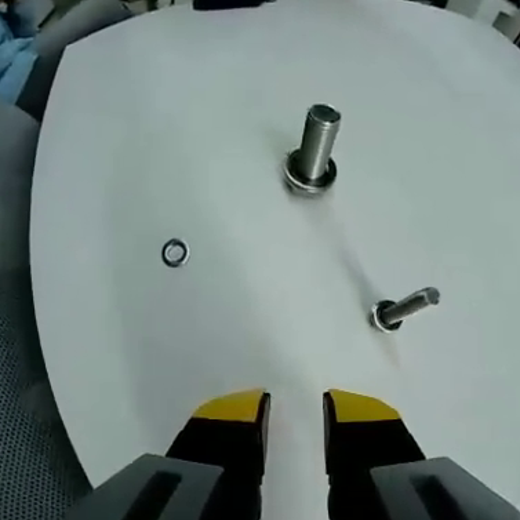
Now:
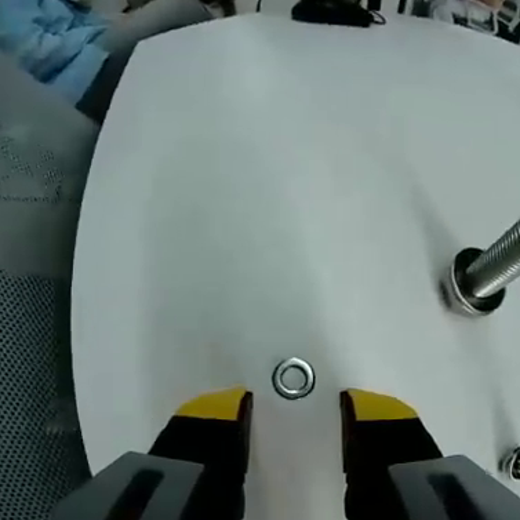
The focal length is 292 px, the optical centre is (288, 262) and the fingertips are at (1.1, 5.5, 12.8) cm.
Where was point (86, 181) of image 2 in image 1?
[31, 184]
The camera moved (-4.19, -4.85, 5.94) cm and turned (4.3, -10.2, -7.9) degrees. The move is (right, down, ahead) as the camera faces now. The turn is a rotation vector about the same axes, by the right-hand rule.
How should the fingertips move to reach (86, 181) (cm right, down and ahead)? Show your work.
Same point in image 1: (31, 184)
Lens distortion: too large to triangulate
Estimated depth: about 19.9 cm
Right of the camera: about -17.4 cm
Down from the camera: about -7.0 cm
Offset = (right, down, depth) - fingertips = (-17.4, -7.0, 19.9) - (1.1, 5.5, 12.8) = (-18.5, -12.5, 7.1) cm
Is that point where the fingertips would close? no
